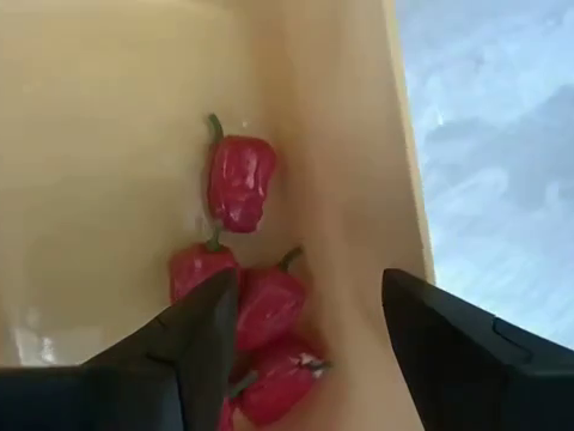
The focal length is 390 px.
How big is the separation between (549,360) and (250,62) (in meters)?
0.146

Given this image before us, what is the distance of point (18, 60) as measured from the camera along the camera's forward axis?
0.440 ft

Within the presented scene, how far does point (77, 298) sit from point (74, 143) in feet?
0.190

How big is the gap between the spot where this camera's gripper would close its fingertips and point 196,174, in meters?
0.073

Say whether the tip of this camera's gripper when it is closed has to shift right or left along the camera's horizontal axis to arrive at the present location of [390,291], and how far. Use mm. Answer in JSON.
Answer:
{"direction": "right", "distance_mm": 20}

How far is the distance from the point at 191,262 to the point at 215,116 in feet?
0.197

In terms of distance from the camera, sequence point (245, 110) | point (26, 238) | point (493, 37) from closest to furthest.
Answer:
point (26, 238), point (245, 110), point (493, 37)

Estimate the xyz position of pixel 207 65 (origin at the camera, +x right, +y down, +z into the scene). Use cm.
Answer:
(-3.3, -6.1, 15.8)

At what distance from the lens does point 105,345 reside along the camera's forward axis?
0.476 ft

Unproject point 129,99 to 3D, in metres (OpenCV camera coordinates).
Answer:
(-0.061, -0.044, 0.147)

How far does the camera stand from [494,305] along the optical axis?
22.2cm

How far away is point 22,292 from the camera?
0.442 ft

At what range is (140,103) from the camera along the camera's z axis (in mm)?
149

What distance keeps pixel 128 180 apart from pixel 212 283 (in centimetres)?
7.6

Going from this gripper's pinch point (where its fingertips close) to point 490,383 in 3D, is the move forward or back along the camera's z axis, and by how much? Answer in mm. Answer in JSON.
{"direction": "back", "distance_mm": 49}

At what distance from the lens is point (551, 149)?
0.773 ft

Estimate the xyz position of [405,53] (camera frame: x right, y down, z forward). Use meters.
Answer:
(0.060, -0.082, 0.198)

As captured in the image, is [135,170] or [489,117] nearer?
[135,170]

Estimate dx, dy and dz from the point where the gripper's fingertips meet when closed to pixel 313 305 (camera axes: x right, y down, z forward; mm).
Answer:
(5, 20, 59)

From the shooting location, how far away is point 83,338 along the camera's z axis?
14.2cm

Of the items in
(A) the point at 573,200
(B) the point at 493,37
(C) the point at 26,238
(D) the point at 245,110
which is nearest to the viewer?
(C) the point at 26,238

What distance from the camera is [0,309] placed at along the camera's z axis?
13.3 centimetres

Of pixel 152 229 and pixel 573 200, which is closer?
pixel 152 229

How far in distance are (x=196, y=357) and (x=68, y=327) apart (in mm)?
102

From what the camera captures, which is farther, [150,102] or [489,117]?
[489,117]

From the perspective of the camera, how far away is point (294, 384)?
0.524ft
